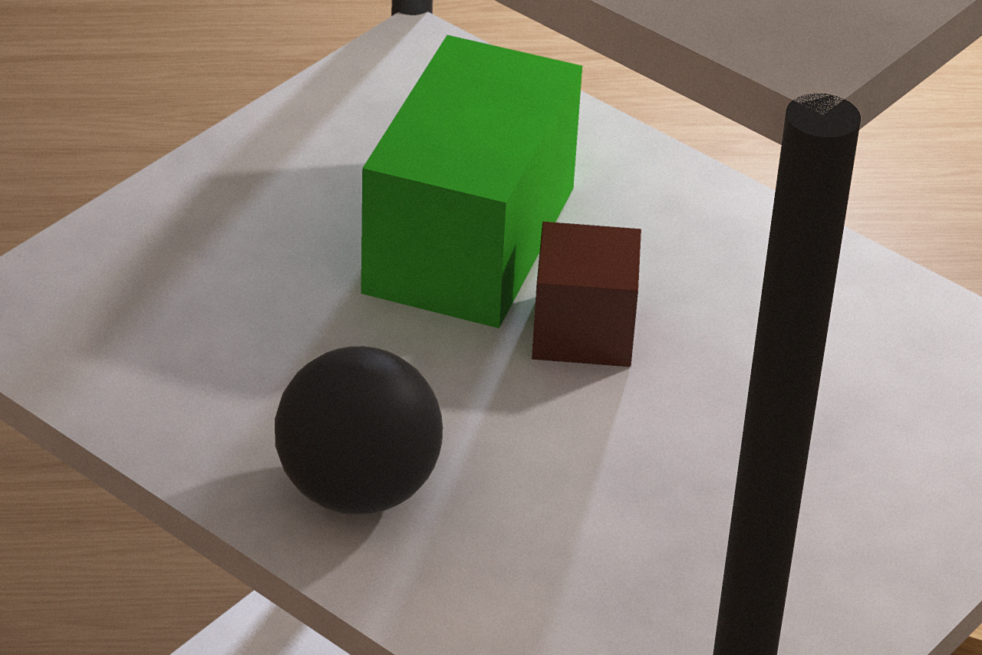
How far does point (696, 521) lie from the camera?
3.087 feet

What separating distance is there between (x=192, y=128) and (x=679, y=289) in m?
0.61

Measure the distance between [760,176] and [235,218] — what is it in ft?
1.91

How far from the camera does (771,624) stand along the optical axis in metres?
0.75

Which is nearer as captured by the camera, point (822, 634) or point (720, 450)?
point (822, 634)

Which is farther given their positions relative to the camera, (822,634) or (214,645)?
(214,645)

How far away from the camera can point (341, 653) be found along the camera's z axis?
1.27 m

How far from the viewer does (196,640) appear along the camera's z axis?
4.160ft

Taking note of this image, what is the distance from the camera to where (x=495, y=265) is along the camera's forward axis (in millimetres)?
996

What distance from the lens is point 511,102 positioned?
40.25 inches

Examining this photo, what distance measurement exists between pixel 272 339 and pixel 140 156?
58.6cm

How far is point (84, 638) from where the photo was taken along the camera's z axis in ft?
4.22

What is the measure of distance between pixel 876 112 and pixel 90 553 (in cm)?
73.5

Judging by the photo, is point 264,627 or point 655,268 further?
point 264,627

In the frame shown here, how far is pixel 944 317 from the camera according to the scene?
1029 millimetres

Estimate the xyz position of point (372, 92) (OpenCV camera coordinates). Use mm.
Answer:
(-48, -96, 1124)

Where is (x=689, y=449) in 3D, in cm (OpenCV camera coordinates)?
(7.0, 4.3, 96.9)
